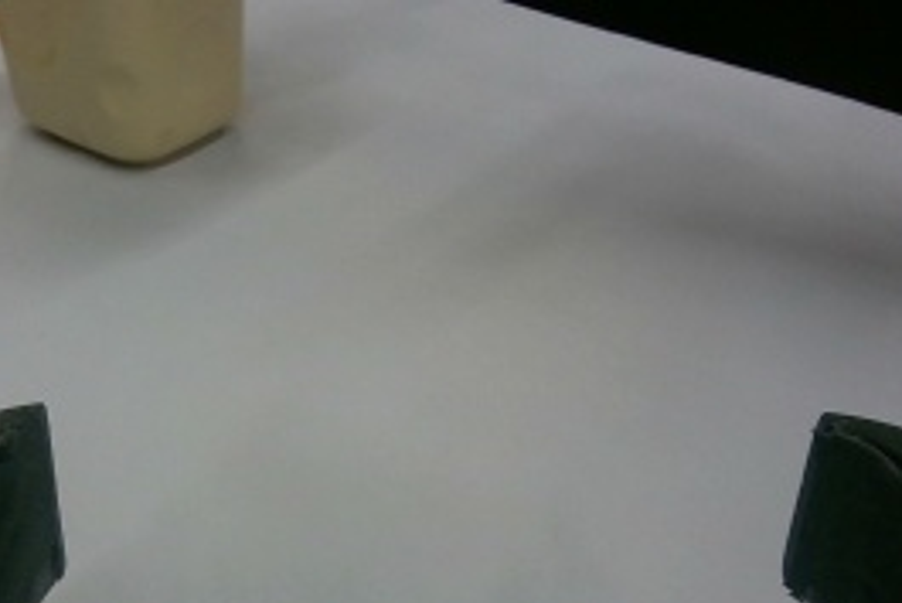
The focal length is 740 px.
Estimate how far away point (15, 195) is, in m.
0.29
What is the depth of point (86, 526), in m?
0.19
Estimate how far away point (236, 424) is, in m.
0.22
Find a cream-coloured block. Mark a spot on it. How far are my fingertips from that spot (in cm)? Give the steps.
Where the fingertips would meet: at (417, 458), depth ~ 11.4 cm
Cream-coloured block: at (127, 66), depth ~ 28.3 cm
Ahead = object depth - fingertip depth = 28.3 - 11.4 = 16.9 cm
Right of the fingertips ~ -9.7 cm
Down from the fingertips ~ -13.9 cm
Total distance = sqrt(ahead**2 + right**2 + down**2) = sqrt(16.9**2 + (-9.7)**2 + (-13.9)**2) = 23.9 cm
